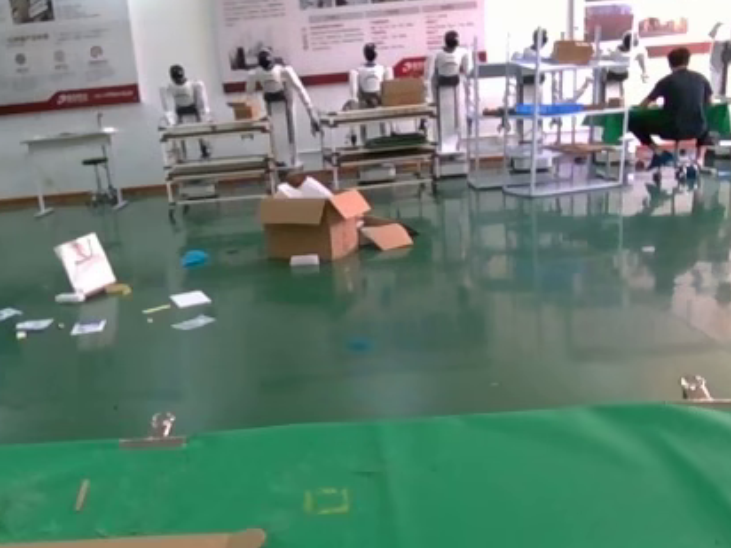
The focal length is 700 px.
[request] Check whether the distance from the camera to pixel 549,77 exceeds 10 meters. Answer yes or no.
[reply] No
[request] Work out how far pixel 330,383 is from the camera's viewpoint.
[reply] 2.72 meters
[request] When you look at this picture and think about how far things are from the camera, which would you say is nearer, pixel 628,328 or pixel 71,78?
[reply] Pixel 628,328
